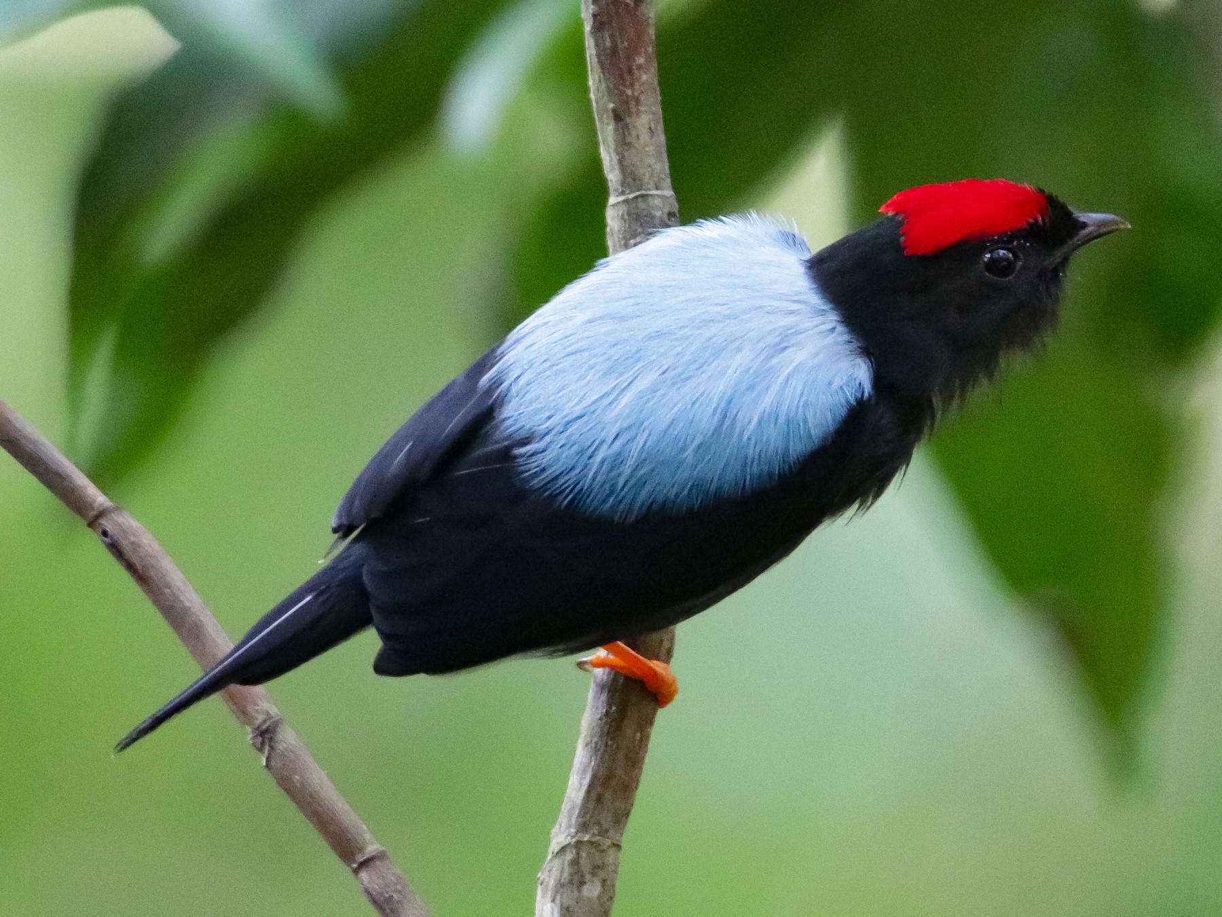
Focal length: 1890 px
**How much distance separates the camera from the bird at pixel (x=666, y=435)? Answer in inches. Round it. Just the number.**
8

**Tell me the distance between the bird at pixel (x=666, y=435) and the spot at (x=1022, y=502). Answer in inches. Round it. Just the number.**
3

**If you stretched a string from the spot at (x=511, y=451) straight to the spot at (x=963, y=307), how long would it be? Answer in inches. Round it. Just the number.**
2

